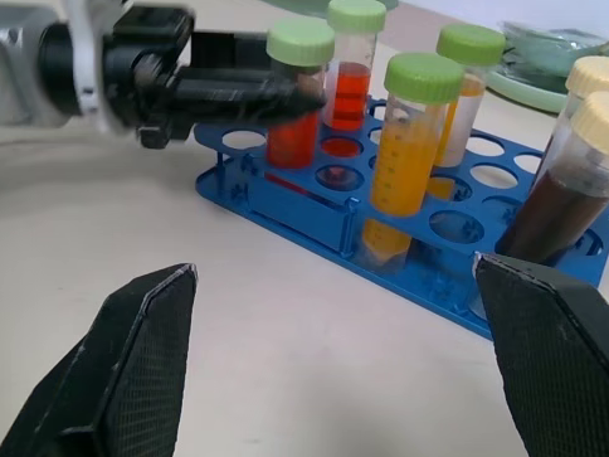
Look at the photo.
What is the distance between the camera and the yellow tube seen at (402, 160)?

24.6 centimetres

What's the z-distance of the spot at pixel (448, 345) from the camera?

25.2 centimetres

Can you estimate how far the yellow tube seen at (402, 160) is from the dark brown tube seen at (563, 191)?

7.2 centimetres

